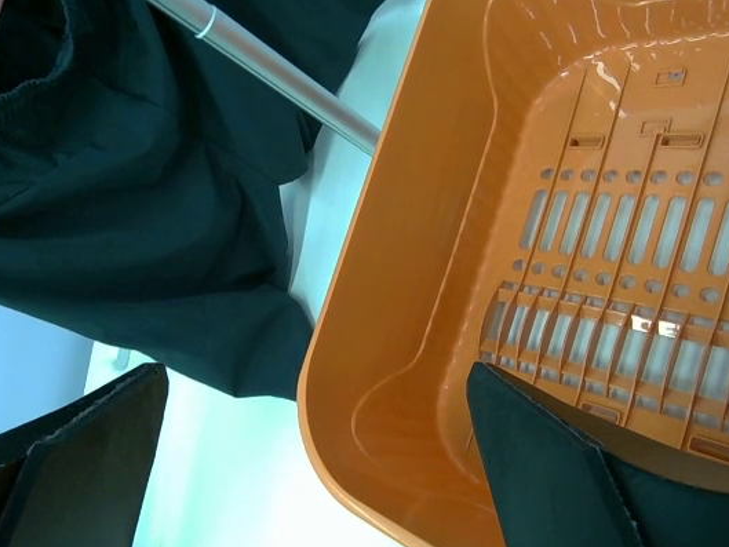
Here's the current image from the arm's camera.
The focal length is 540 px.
Along the approach direction, how far must the gripper still advance to reach the orange basket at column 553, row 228, in inches?
Answer: 9.0 inches
Does the orange basket appear on the left or right relative to the tool tip?
Answer: right
